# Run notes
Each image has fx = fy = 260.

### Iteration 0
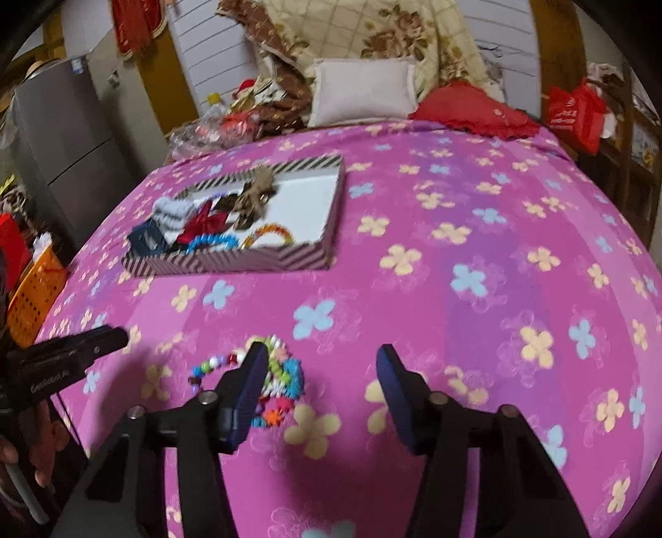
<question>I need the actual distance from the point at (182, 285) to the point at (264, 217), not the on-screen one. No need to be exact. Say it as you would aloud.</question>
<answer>one hundred forty-five millimetres</answer>
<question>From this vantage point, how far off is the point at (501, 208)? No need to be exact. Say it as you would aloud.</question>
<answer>two hundred sixty-one millimetres</answer>

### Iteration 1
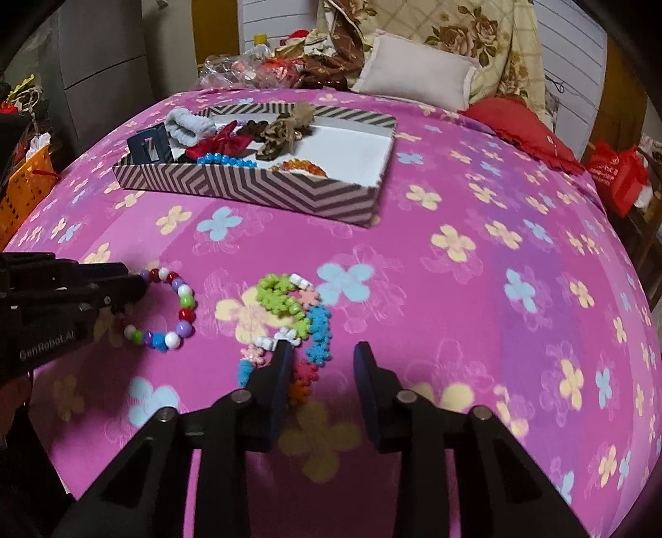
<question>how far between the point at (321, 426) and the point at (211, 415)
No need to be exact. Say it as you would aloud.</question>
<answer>sixty-one millimetres</answer>
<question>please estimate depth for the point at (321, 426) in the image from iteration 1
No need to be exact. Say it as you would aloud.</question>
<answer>one hundred seven millimetres</answer>
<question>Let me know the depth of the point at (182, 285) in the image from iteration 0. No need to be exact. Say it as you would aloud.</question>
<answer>two hundred eighty-seven millimetres</answer>
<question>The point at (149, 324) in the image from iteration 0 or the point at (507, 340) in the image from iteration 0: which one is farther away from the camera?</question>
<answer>the point at (149, 324) in the image from iteration 0</answer>
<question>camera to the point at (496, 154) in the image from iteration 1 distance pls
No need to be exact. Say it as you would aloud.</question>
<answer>three hundred forty-five millimetres</answer>
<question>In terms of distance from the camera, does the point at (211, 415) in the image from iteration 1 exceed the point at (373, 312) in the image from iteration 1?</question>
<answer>no</answer>
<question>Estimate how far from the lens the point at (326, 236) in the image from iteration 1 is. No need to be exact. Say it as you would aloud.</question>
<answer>one hundred eighty-five millimetres</answer>
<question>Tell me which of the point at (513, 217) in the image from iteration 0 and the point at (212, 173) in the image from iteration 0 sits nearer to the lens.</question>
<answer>the point at (513, 217) in the image from iteration 0</answer>
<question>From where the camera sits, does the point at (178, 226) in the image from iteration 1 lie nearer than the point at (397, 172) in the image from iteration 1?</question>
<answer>yes</answer>
